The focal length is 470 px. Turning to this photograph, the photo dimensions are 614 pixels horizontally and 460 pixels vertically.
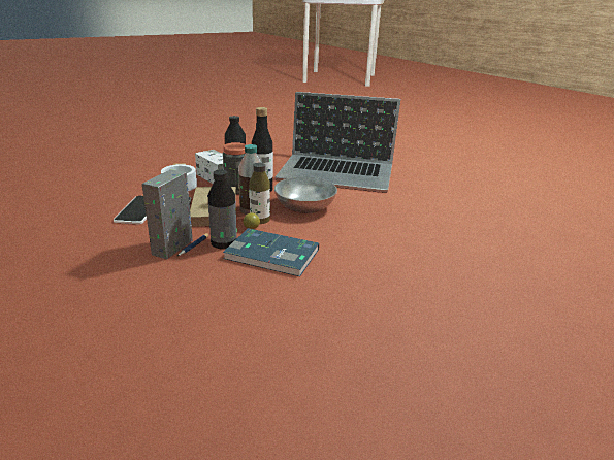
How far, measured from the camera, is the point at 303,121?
5.047 ft

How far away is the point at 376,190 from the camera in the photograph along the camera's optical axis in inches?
52.85

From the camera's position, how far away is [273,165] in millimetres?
1514

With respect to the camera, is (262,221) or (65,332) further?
(262,221)

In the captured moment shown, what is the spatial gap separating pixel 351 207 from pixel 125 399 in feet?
2.511

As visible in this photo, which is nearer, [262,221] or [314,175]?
[262,221]

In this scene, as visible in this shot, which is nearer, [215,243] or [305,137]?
[215,243]

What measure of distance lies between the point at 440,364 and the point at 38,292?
0.730 metres

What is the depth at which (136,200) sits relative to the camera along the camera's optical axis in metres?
1.218

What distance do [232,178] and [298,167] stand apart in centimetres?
27.2

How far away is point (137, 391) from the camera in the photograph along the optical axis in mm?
662

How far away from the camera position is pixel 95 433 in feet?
1.957

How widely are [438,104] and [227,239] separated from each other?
1.722 meters

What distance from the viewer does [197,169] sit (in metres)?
1.403

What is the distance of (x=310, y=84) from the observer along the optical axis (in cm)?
278.0

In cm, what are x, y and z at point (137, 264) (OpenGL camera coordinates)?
(-35.3, -7.1, -95.8)

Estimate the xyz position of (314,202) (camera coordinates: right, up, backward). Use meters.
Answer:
(0.017, 0.068, -1.145)

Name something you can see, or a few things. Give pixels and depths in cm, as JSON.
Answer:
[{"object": "book", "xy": [271, 252], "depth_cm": 99.1}, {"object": "bottle", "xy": [260, 193], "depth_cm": 110.4}, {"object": "phone", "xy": [132, 212], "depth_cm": 115.2}, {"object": "bowl", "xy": [305, 193], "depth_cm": 128.2}]
